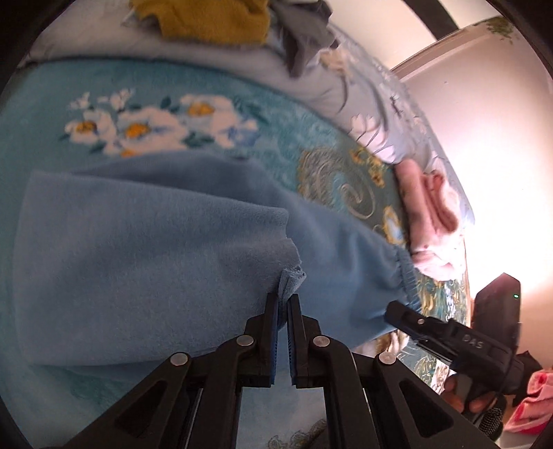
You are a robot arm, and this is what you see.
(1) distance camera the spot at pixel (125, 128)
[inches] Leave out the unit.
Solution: 5.9
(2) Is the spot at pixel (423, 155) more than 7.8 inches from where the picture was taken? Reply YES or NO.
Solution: YES
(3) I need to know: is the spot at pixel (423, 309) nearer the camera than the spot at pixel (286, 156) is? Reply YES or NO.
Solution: NO
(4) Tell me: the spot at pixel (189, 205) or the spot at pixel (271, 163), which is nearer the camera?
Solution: spot at pixel (189, 205)
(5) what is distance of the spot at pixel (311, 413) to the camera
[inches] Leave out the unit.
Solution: 6.9
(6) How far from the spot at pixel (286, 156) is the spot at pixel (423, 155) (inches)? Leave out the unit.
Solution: 16.6
